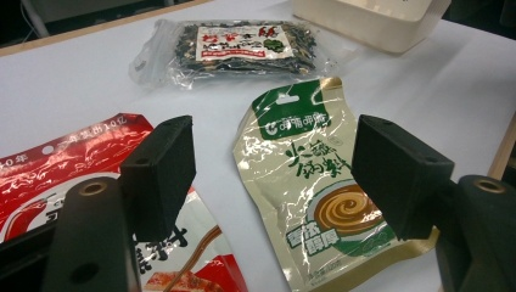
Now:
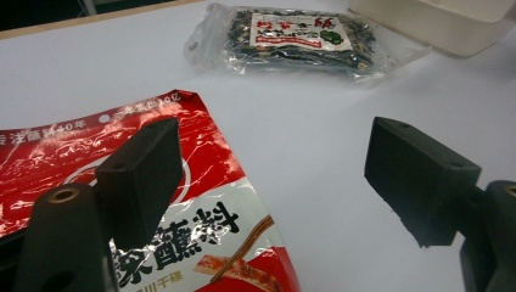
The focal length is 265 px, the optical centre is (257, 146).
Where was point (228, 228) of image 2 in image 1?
[177, 243]
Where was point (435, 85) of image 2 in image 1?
[372, 83]
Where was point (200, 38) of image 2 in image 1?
[147, 56]
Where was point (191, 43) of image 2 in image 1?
[138, 62]
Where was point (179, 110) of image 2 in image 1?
[126, 132]
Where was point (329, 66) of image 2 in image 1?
[272, 74]
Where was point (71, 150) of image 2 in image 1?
[13, 186]
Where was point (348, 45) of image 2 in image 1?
[290, 52]
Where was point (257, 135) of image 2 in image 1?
[206, 149]
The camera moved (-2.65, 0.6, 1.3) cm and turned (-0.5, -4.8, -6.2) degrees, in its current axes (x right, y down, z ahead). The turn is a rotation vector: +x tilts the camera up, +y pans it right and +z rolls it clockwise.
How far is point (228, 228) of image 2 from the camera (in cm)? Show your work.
Same point in image 1: (177, 243)
Lens distortion: small
With the camera's turn undone = (177, 243) rotated by (0.5, 4.8, 6.2) degrees = (191, 230)
Shift in x = 191 − 228 = -37 px
Pixels from centre = 191 − 257 = -66 px
Depth = (focal length × move right − pixels from centre × move ahead) ÷ shift = (265 × (-2.65) − (-66) × 1.3) ÷ (-37) = (-702.25 − (-85.8)) ÷ (-37) = -616.45 ÷ (-37) = 16.7 cm
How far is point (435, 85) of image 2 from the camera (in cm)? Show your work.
Same point in image 1: (372, 83)
Lens distortion: small
With the camera's turn undone = (372, 83) rotated by (0.5, 4.8, 6.2) degrees = (406, 92)
Shift in x = 406 − 435 = -29 px
Pixels from centre = 406 − 257 = 149 px
Depth = (focal length × move right − pixels from centre × move ahead) ÷ shift = (265 × (-2.65) − 149 × 1.3) ÷ (-29) = (-702.25 − 193.7) ÷ (-29) = -895.95 ÷ (-29) = 30.9 cm
